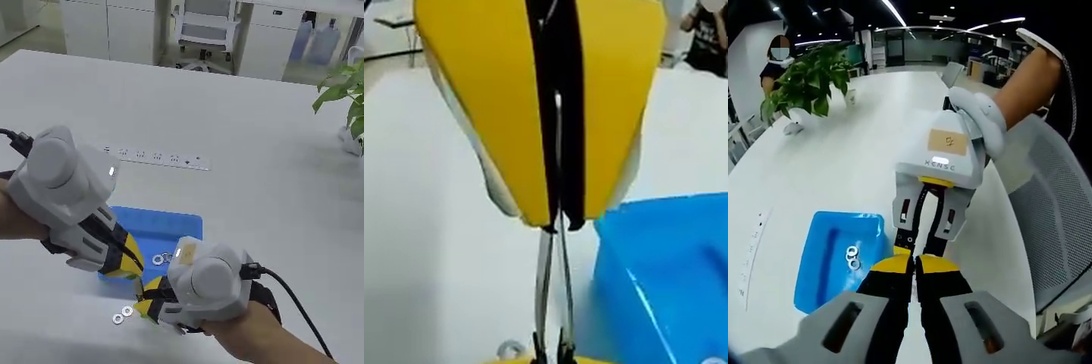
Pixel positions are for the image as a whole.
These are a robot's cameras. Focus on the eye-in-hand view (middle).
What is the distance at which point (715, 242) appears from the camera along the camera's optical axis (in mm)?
218

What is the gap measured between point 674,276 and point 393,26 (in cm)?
66.6

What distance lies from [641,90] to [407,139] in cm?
33.9

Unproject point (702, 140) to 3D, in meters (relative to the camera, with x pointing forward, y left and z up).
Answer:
(0.393, -0.209, 0.059)

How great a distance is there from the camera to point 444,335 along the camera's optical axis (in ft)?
0.52

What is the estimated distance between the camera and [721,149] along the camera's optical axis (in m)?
0.38

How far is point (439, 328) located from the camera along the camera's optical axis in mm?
162

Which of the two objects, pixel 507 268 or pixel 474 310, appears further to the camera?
pixel 507 268

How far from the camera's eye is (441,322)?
0.17 meters

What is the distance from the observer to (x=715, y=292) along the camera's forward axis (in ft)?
0.62

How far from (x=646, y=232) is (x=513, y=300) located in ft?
0.30

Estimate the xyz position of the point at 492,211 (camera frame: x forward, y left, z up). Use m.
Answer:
(0.250, 0.042, -0.022)

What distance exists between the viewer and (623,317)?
149 mm

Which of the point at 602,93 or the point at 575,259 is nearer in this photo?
the point at 602,93

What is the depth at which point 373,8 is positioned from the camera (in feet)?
10.45

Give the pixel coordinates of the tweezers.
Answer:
(555, 297)

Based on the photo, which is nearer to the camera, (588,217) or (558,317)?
(588,217)

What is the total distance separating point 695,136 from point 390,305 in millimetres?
404
